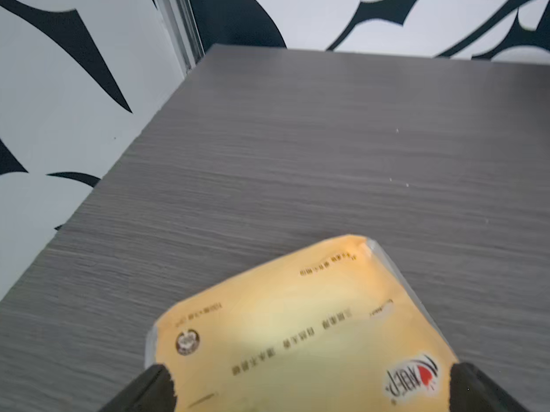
Query: What is the depth gap between the gripper fingertips and the yellow tissue pack at pixel column 307, row 357, along the approach direction only? Measure in cm. Return JSON.
Result: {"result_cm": 3.0}
Query: teleop check: sideways distance from claw to the yellow tissue pack at pixel column 307, row 357? Measure in cm. Return JSON. Positive means right.
Result: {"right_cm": 0.1}
